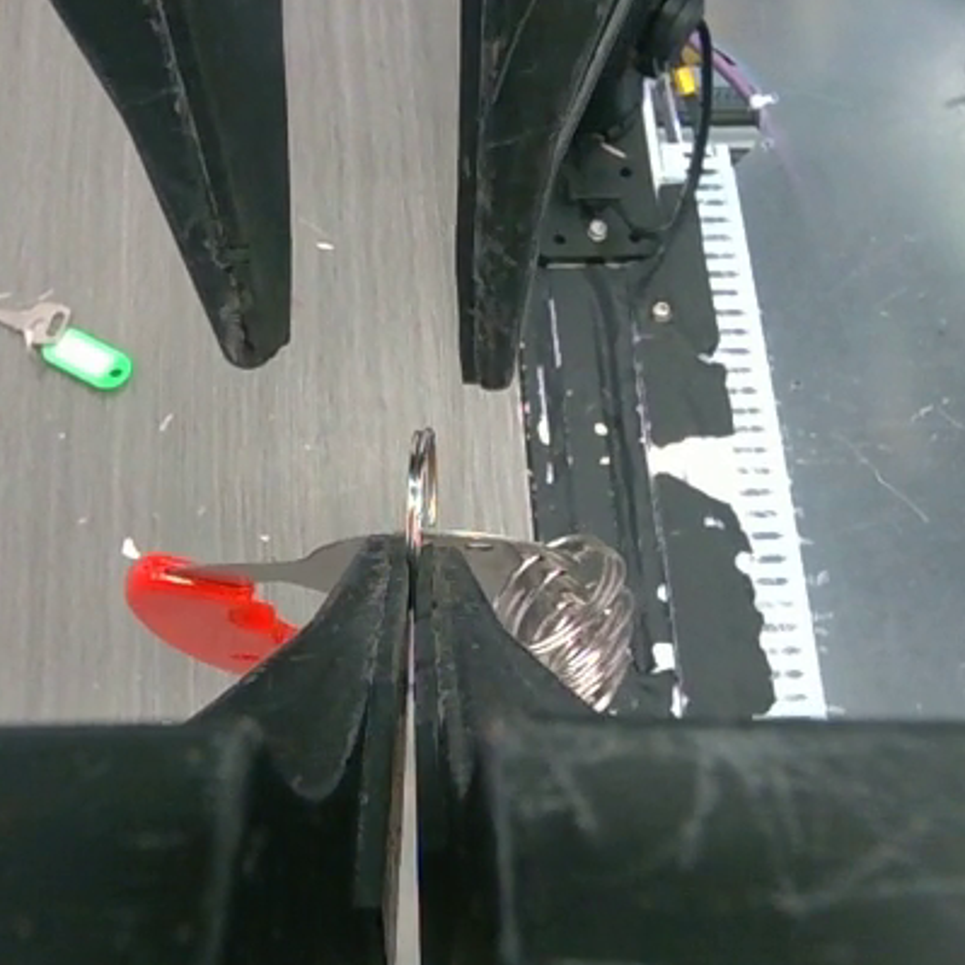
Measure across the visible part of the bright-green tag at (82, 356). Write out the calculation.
Actual span ≈ 4.2 cm
Endpoints: (52, 342), (126, 378)
Span in pixels = √((126 - 52)² + (378 - 342)²) = 82 px
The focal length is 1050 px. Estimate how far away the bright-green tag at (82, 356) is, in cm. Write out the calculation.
Distance = focal length · actual span / span in pixels = 1050 · 4.2 / 82 = 53.8 cm
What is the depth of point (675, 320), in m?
0.54
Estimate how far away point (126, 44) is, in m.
0.10
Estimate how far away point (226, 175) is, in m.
0.11
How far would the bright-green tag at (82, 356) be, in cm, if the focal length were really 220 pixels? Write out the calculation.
Distance = focal length · actual span / span in pixels = 220 · 4.2 / 82 = 11.3 cm
